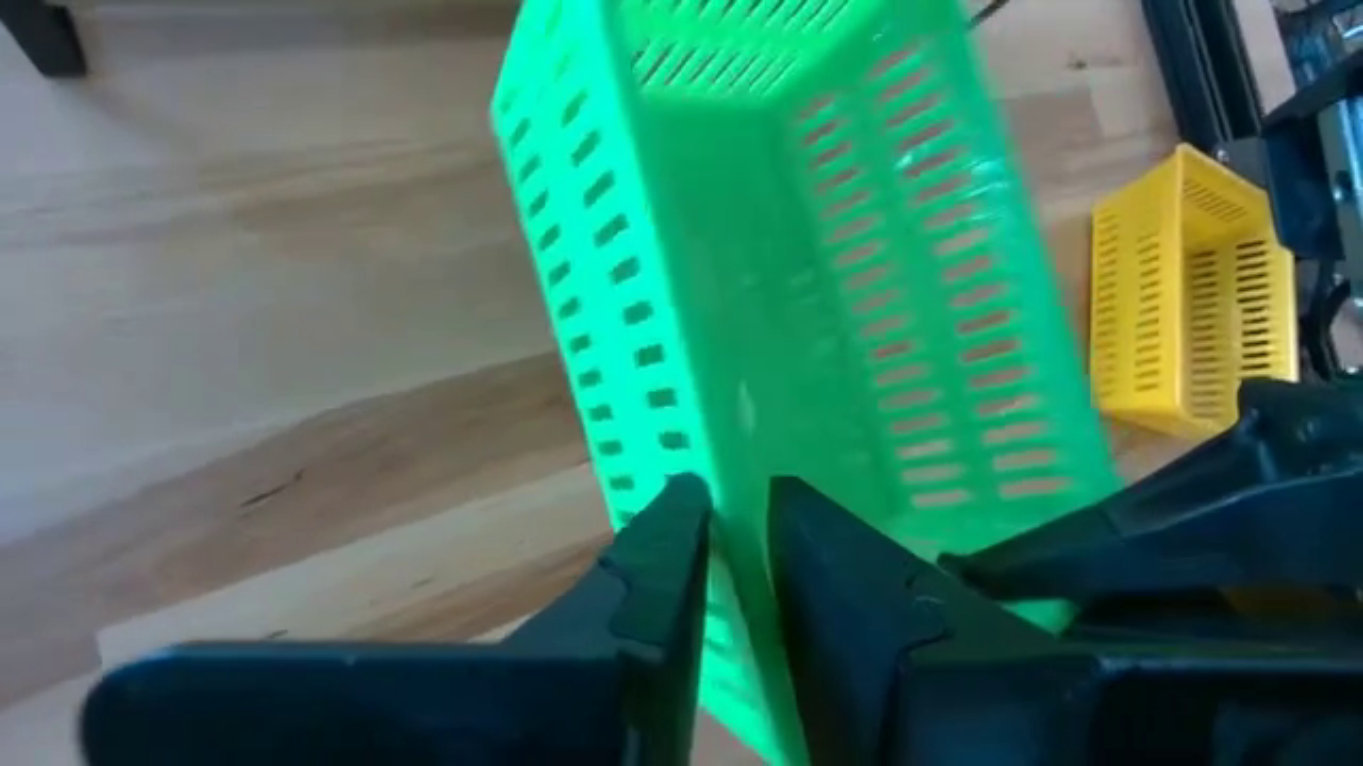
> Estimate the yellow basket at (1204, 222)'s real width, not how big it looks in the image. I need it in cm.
Approx. 12.2 centimetres
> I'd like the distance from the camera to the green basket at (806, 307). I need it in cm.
Approx. 23.0 centimetres
